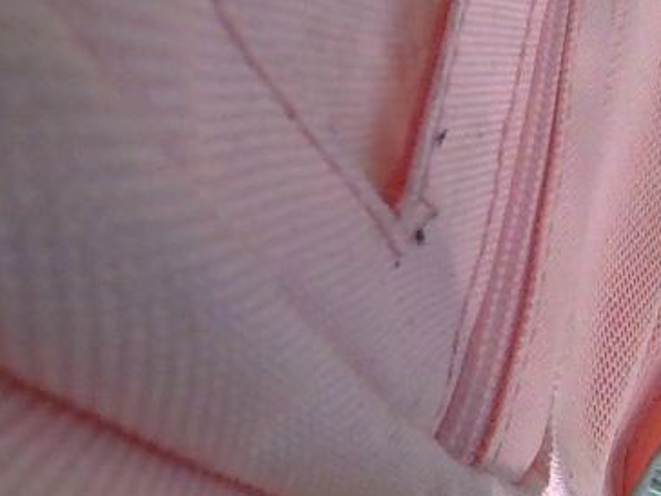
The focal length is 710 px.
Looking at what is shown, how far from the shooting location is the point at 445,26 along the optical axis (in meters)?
0.10

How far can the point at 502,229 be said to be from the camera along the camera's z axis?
0.345 feet

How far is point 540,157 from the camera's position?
111 mm

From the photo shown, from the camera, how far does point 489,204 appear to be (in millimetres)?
104
